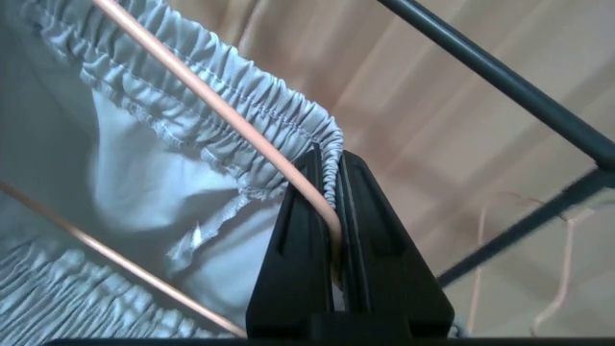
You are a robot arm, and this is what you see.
How far is the point at 529,160 from me, looking through this camera?
1. 15 inches 2. 65 inches 3. 24 inches 4. 40 inches

3

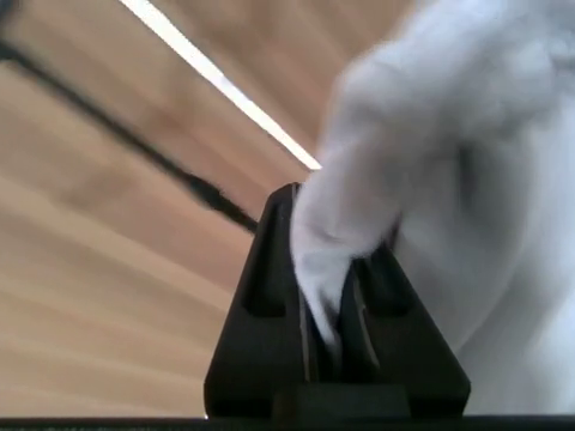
How far is the point at 222,293 from me, looking through this camera?
1. 71 inches 2. 40 inches 3. 128 inches

2

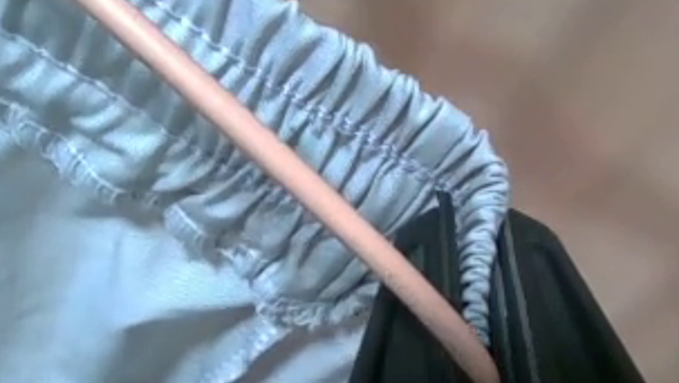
How far is the point at 581,86 from me, looking through this camera?
1. 27 inches 2. 45 inches

1

